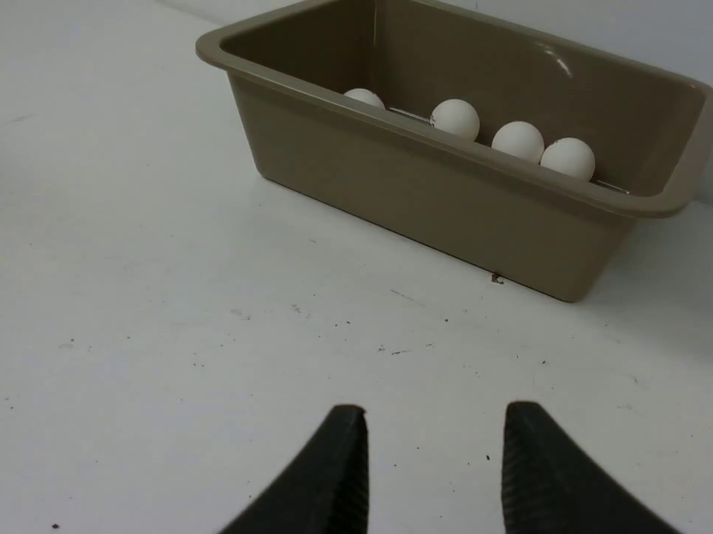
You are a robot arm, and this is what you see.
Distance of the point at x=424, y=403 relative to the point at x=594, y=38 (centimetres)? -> approximately 34.9 centimeters
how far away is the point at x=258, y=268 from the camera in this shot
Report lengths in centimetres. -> approximately 40.9 centimeters
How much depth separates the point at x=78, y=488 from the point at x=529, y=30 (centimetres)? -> approximately 23.1 centimeters
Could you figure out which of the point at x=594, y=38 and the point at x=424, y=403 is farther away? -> the point at x=594, y=38
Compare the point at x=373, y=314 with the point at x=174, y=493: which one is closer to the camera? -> the point at x=174, y=493
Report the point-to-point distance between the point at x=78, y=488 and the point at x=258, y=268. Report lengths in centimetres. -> approximately 16.4 centimeters
